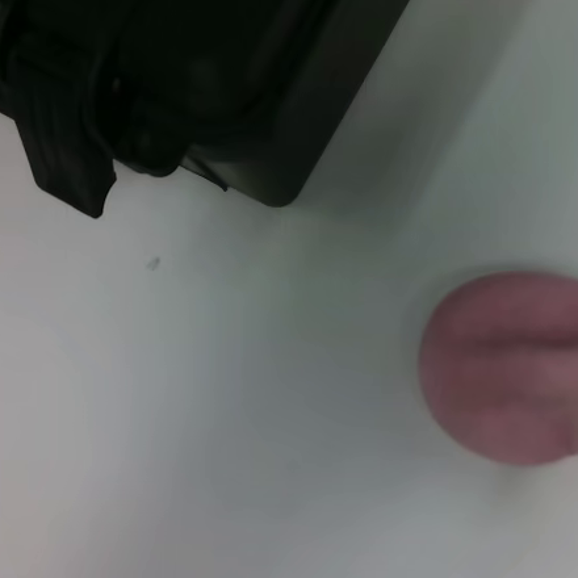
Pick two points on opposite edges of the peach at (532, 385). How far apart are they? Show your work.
True size ≈ 6.3 cm
Edge pixels: (532, 272), (532, 465)
Size in pixels = 465 − 272 = 193 px
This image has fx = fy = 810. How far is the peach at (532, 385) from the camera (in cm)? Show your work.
Distance = focal length × true size ÷ size in pixels = 810 × 6.3 ÷ 193 = 26.4 cm
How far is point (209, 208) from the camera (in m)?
0.304
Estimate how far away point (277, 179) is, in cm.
26.2
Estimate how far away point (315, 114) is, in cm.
25.4
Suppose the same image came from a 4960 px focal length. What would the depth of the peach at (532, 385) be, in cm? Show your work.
Distance = focal length × true size ÷ size in pixels = 4960 × 6.3 ÷ 193 = 161.9 cm
